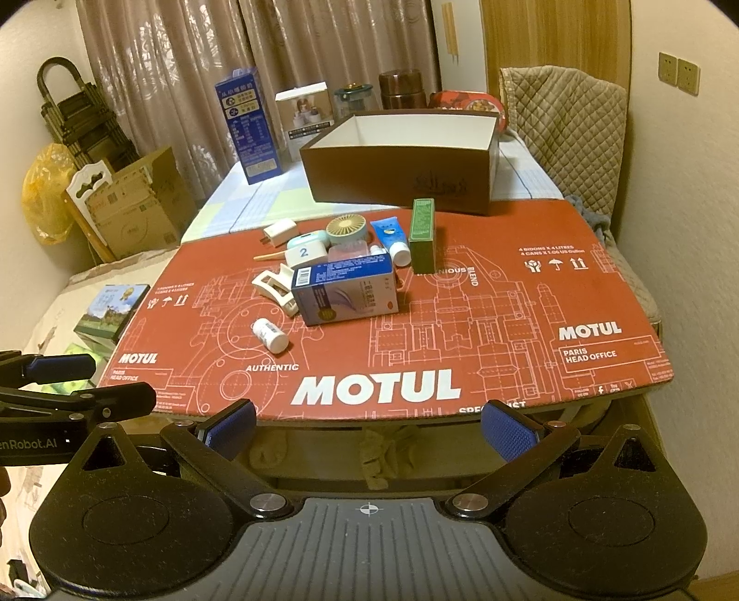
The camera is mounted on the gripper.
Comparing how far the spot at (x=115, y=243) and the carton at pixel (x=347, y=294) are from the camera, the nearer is the carton at pixel (x=347, y=294).
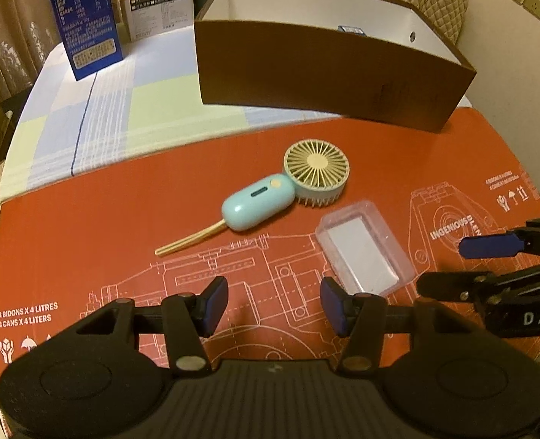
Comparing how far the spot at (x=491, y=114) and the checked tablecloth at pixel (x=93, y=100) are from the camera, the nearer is the checked tablecloth at pixel (x=93, y=100).
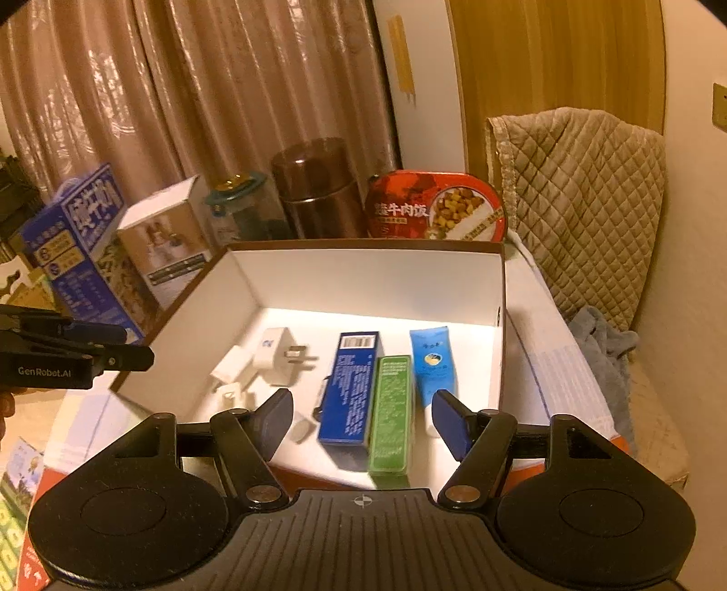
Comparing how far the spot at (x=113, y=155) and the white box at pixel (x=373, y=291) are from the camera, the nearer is the white box at pixel (x=373, y=291).
